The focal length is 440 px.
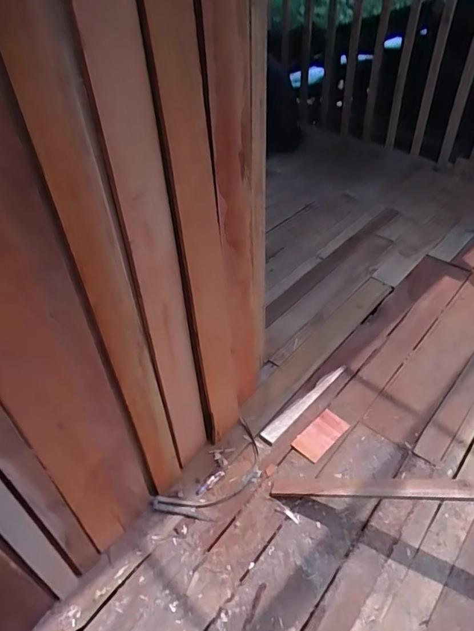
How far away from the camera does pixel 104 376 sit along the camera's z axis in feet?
3.284

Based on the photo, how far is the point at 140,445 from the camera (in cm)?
123.1

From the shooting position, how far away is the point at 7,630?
109.4 centimetres

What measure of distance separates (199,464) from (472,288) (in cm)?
142.1

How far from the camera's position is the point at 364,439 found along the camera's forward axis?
1.514 m

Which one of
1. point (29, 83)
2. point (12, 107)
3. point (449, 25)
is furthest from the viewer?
point (449, 25)

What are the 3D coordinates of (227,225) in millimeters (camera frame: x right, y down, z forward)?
(-27, -242, 1167)

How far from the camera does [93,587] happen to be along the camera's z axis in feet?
4.037

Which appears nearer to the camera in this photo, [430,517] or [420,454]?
[430,517]

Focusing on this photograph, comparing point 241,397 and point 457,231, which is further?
point 457,231

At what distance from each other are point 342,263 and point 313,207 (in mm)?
583

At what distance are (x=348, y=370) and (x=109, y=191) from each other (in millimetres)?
1203

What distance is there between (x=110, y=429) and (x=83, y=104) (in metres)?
0.732

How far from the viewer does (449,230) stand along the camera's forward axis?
2250 mm

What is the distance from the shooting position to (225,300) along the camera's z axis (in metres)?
1.366

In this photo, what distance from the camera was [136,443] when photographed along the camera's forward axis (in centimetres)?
123.0

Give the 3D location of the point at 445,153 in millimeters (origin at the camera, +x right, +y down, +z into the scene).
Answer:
(1173, -915, 2463)

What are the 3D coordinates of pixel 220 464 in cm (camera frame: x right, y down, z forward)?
(-5.5, 50.3, 147.9)

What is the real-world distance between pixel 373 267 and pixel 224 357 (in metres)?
0.968

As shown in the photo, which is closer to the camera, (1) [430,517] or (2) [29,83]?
(2) [29,83]

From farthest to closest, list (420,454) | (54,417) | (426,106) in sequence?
(426,106) > (420,454) > (54,417)

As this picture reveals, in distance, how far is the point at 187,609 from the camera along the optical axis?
118.4 cm

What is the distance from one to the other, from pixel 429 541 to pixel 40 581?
1.060 metres
